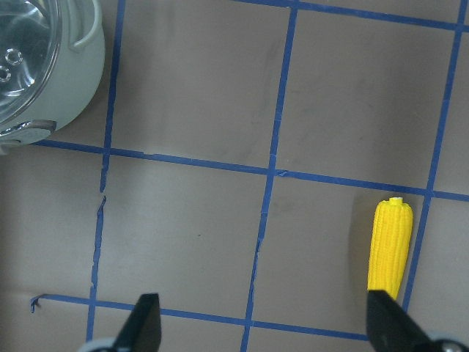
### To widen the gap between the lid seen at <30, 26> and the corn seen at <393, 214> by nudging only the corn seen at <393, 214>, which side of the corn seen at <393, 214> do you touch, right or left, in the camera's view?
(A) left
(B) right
A

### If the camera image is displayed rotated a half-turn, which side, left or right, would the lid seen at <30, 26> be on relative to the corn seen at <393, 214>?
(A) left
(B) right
B

